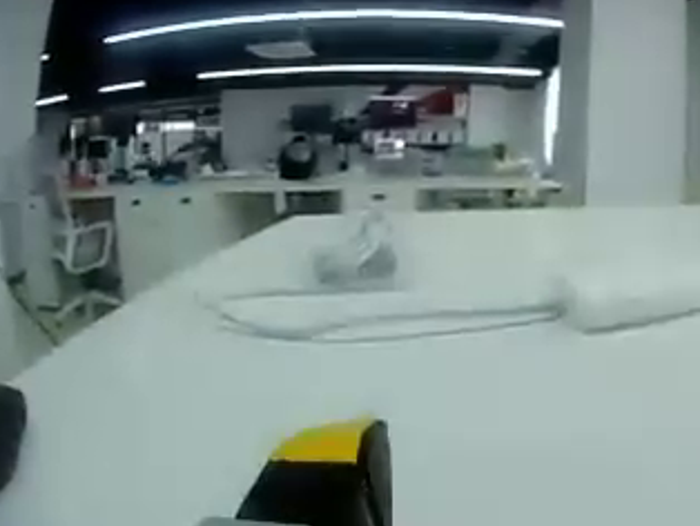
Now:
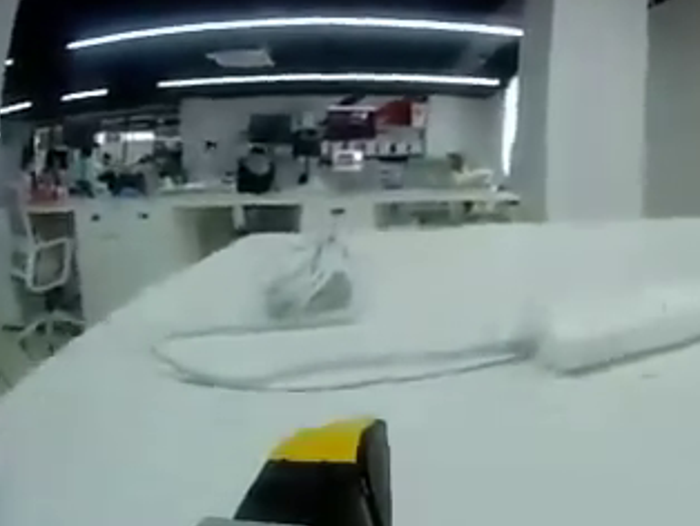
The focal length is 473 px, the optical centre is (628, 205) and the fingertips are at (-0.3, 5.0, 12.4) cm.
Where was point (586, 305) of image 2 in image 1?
[614, 276]
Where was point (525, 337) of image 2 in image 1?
[555, 301]
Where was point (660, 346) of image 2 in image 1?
[683, 312]
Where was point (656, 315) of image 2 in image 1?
[680, 285]
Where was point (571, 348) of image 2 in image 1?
[598, 312]
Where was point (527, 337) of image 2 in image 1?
[557, 301]
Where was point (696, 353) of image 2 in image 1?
out of view
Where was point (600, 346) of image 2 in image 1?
[626, 310]
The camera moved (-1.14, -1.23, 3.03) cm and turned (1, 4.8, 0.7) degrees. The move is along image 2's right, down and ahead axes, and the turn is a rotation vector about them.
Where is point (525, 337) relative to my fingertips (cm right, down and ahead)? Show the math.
Same point in image 1: (555, 301)
Lens distortion: too large to triangulate
Depth by eye ~ 32.1 cm
Right of the camera ~ -7.3 cm
Down from the camera ~ 9.4 cm
Offset = (right, down, depth) - fingertips = (-7.3, 9.4, 32.1) - (-0.3, 5.0, 12.4) = (-7.0, 4.4, 19.7) cm
Between the fingers? no
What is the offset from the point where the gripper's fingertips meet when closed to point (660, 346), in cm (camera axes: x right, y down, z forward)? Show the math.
Same point in image 1: (683, 312)
Lens distortion: too large to triangulate
Depth by eye ~ 33.7 cm
Right of the camera ~ 2.4 cm
Down from the camera ~ 10.4 cm
Offset = (right, down, depth) - fingertips = (2.4, 10.4, 33.7) - (-0.3, 5.0, 12.4) = (2.7, 5.4, 21.3) cm
Between the fingers? no
